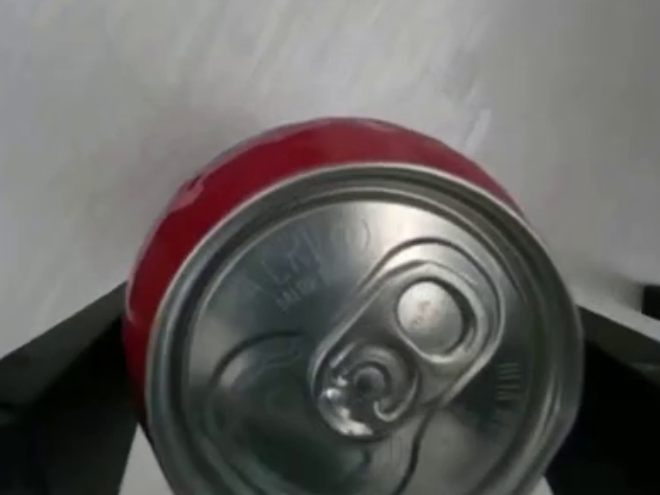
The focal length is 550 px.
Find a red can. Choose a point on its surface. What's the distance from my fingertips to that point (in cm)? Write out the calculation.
Where the fingertips would meet: at (326, 316), depth ≈ 10.9 cm
Red can: at (352, 328), depth ≈ 6.9 cm
Ahead = object depth - fingertip depth = 6.9 - 10.9 = -4.0 cm
Right of the fingertips ≈ -0.1 cm
Down from the fingertips ≈ -0.5 cm
Distance = sqrt(ahead^2 + right^2 + down^2) = sqrt((-4.0)^2 + (-0.1)^2 + (-0.5)^2) = 4.0 cm
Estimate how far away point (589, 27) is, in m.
0.19
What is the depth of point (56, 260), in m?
0.18
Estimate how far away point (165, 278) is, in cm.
7.0
